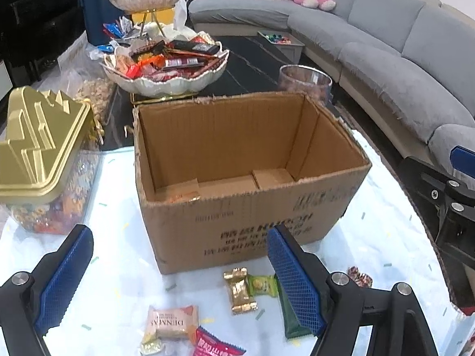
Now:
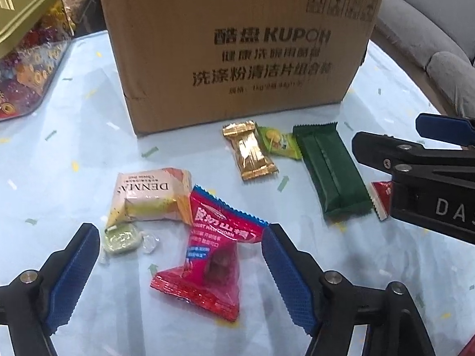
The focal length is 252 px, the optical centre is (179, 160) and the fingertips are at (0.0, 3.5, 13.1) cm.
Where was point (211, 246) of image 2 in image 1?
out of view
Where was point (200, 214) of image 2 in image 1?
[201, 343]
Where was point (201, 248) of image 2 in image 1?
out of view
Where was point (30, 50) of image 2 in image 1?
[72, 182]
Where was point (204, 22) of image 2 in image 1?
[214, 230]
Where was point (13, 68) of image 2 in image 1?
[60, 202]
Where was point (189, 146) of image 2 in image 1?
[198, 284]
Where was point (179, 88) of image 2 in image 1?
[193, 256]
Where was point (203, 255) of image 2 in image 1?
out of view
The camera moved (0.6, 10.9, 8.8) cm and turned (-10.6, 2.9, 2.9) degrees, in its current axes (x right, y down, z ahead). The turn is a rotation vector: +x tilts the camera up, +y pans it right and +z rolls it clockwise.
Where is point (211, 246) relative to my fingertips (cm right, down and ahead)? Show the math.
Match in image 1: out of view, so can't triangulate
Estimated depth ≈ 13.1 cm
Right of the camera ≈ 1.8 cm
Down from the camera ≈ 4.7 cm
From the fingertips = (right, down, depth) - fingertips = (1.8, 4.7, 13.1) - (0.0, 3.5, 13.1) = (1.8, 1.2, 0.0) cm
Between the fingers? maybe
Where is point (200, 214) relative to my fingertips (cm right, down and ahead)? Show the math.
Match in image 1: (201, 343)
Lens distortion: too large to triangulate
Estimated depth ≈ 14.5 cm
Right of the camera = (x - centre x) * depth / focal length = (200 - 179) * 14.5 / 252 = 1.2 cm
Down from the camera = (y - centre y) * depth / focal length = (214 - 160) * 14.5 / 252 = 3.1 cm
From the fingertips = (right, down, depth) - fingertips = (1.2, 3.1, 14.5) - (0.0, 3.5, 13.1) = (1.2, -0.4, 1.4) cm
Between the fingers? maybe
